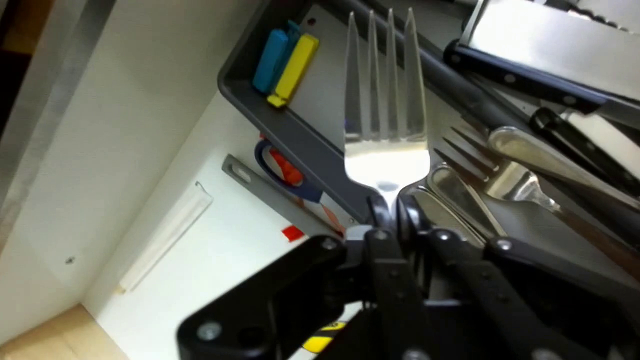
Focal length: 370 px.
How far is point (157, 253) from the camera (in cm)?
42.9
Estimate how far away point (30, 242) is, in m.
0.312
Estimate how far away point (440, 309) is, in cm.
9.4
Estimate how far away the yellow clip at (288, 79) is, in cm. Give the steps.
Physical size: about 6.3 cm
Endpoints: (274, 106), (312, 36)
Size in the image = sqrt((312 - 274)^2 + (106 - 36)^2) = 80 px
Depth = focal length * physical size / size in the image = 370 * 6.3 / 80 = 29.1 cm
